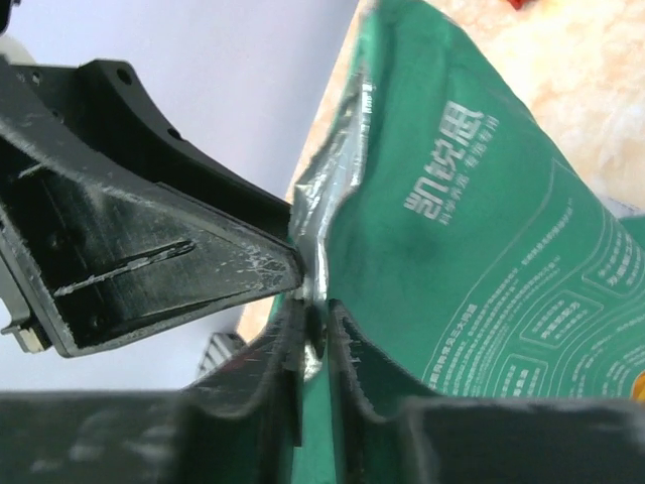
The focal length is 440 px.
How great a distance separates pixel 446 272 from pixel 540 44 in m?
0.42

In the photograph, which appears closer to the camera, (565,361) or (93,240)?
(93,240)

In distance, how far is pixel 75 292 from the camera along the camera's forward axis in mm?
145

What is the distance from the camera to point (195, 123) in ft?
2.24

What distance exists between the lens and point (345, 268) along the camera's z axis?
0.490ft

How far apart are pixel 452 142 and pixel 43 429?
14.0 centimetres

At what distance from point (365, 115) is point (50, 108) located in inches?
4.45

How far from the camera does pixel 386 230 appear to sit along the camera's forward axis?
0.499 ft

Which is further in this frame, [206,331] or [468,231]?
[206,331]

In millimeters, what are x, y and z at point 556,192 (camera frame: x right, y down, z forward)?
(88, -19, 162)

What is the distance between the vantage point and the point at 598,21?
427 millimetres

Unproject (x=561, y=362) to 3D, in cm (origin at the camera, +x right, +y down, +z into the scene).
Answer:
(11.3, 5.7, 20.2)

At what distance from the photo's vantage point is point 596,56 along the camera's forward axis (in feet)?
1.39

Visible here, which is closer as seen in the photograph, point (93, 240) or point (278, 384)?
point (278, 384)

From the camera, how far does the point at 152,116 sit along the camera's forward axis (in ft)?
0.59

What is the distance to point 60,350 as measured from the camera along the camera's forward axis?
0.14 meters

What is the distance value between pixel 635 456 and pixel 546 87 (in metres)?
0.51

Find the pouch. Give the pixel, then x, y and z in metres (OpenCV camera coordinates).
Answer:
(504, 253), at (0.070, 0.004, 0.167)
